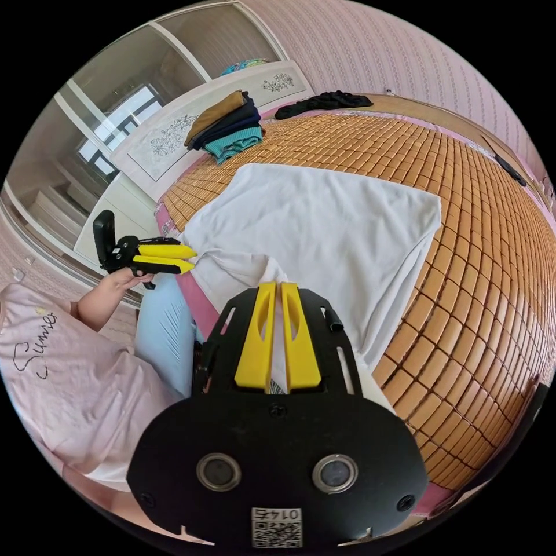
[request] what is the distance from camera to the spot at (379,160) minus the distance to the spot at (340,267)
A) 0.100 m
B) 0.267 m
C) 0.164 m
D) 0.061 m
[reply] D
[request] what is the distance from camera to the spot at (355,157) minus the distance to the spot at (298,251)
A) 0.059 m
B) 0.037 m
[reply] A
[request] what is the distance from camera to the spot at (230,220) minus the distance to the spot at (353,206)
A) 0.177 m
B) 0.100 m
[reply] B
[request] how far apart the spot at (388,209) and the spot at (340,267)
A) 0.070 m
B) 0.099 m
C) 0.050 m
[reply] B
